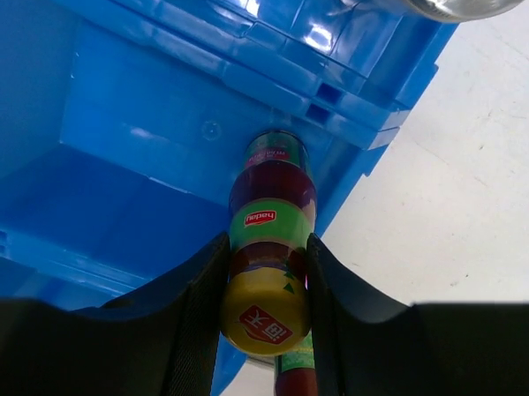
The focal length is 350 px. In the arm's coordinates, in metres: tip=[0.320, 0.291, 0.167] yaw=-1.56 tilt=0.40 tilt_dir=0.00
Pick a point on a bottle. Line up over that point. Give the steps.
Bottle: pixel (263, 313)
Where the gripper would land: (268, 240)
Gap right in the image ~ 0.000 m
Gap up in the image ~ -0.006 m
Image right, in the arm's axes = (cos(yaw), sin(yaw)) = (cos(-1.56), sin(-1.56)) = (0.011, -1.000)
Image up, in the arm's axes = (-sin(yaw), cos(yaw)) = (1.000, 0.011)
Move = gap right * image right + gap up * image up = 0.000 * (0.011, -1.000) + (-0.006) * (1.000, 0.011) = (-0.006, 0.000) m
New position = tip + move = (0.320, 0.291) + (-0.006, 0.000) = (0.314, 0.291) m
Distance to move = sqrt((-0.006)**2 + 0.000**2) = 0.006 m
Lined up to begin with (within 0.02 m)? 0.006 < 0.02, so yes
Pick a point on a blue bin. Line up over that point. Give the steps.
Blue bin: pixel (138, 88)
Where the gripper would land: (268, 240)
Gap right in the image ~ -0.105 m
Gap up in the image ~ 0.038 m
Image right, in the arm's axes = (cos(yaw), sin(yaw)) = (cos(-1.56), sin(-1.56)) = (0.011, -1.000)
Image up, in the arm's axes = (-sin(yaw), cos(yaw)) = (1.000, 0.011)
Move = gap right * image right + gap up * image up = -0.105 * (0.011, -1.000) + 0.038 * (1.000, 0.011) = (0.037, 0.105) m
New position = tip + move = (0.320, 0.291) + (0.037, 0.105) = (0.357, 0.396) m
Distance to move = sqrt(0.037**2 + 0.105**2) = 0.111 m
Lined up to begin with (within 0.02 m)? 0.111 >= 0.02, so no
